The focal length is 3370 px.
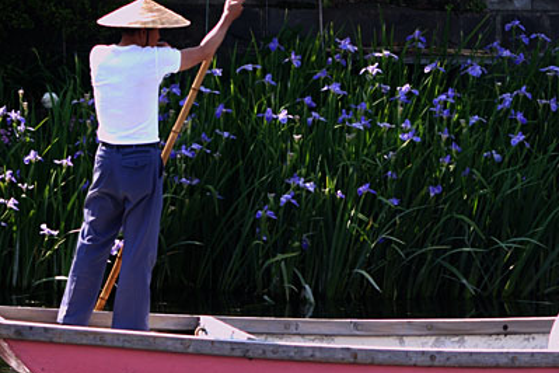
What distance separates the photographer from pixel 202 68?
678 inches

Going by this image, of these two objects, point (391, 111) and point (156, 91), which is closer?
point (156, 91)

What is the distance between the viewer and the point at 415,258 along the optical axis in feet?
73.3

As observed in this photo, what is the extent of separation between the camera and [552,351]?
51.1ft

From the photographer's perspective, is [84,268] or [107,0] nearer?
[84,268]

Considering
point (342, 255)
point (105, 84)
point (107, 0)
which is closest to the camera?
point (105, 84)

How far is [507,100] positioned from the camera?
2320 centimetres

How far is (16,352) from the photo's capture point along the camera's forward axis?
1537 centimetres

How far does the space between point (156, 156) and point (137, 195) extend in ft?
0.74

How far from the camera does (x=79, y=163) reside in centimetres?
2192

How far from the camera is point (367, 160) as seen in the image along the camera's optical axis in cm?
2176

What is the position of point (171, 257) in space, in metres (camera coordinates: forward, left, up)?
(21.98, 0.70, -0.46)

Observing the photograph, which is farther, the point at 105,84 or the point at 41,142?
the point at 41,142

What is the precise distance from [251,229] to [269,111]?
78 cm

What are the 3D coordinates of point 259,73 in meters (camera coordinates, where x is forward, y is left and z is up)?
(23.17, 0.13, 0.77)

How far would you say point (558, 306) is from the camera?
21.7m

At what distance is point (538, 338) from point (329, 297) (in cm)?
384

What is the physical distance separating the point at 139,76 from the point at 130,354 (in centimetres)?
140

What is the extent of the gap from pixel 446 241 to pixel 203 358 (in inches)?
286

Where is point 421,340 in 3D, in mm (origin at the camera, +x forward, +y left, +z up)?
(17767, -746, -809)

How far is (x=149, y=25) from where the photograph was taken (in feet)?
52.5

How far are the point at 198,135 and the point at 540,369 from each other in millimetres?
6946

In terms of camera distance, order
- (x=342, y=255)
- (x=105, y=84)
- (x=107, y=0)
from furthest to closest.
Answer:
(x=107, y=0)
(x=342, y=255)
(x=105, y=84)
